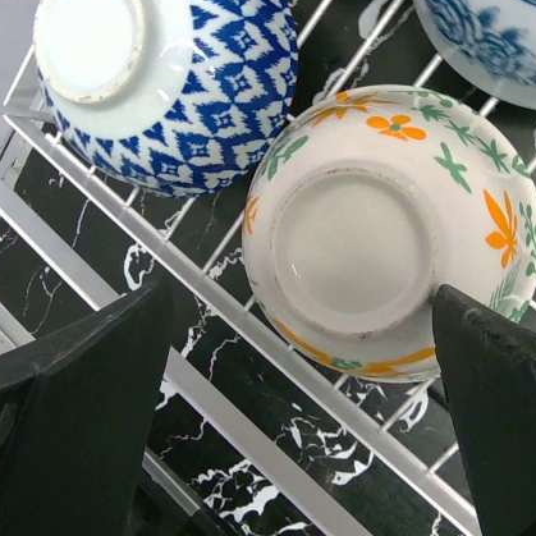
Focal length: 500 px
**Facing the lens head-on, would the orange-floral bowl @ x=390, y=193 be off to your right or left?**
Left

**If a hook dragged the blue patterned bowl @ x=166, y=50 horizontally until it lined up with the picture's centre, would it move left or right?**
Right

